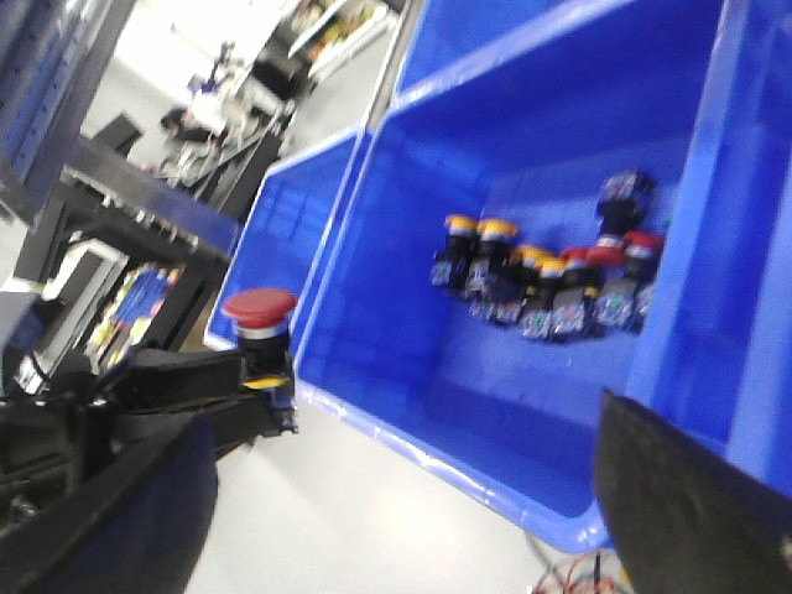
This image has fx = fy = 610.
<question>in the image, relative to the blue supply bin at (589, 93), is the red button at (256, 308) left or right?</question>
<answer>Left.</answer>
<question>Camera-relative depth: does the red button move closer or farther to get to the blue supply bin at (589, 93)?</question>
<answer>Farther.</answer>
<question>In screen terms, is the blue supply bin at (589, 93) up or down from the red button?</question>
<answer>Up.</answer>
